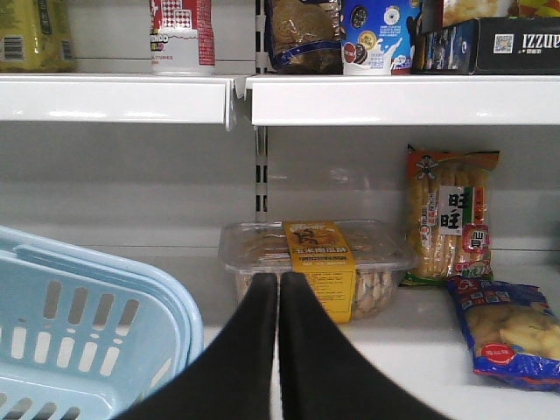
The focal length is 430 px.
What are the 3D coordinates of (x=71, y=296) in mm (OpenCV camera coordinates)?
(-141, 67, 297)

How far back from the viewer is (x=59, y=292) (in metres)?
0.297

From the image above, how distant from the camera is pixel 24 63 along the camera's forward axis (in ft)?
1.691

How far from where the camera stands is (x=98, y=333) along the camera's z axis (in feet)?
1.031

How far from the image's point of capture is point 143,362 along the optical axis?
12.06 inches

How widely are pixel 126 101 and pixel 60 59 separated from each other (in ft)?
1.088

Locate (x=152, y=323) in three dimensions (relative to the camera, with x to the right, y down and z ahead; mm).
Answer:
(-86, 86, 298)

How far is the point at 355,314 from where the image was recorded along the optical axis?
52.7 cm

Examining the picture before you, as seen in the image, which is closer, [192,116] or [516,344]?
[192,116]

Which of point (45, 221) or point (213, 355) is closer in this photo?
point (213, 355)

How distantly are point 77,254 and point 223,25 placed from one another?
1.452 feet

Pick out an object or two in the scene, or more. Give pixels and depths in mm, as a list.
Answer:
- basket (87,323): 311 mm

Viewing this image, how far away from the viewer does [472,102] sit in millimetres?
281

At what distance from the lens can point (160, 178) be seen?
683 mm

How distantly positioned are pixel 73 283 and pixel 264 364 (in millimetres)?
257

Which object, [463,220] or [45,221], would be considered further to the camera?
[45,221]

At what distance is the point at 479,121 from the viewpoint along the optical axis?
0.284 meters

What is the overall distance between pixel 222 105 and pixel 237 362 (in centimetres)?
25.4
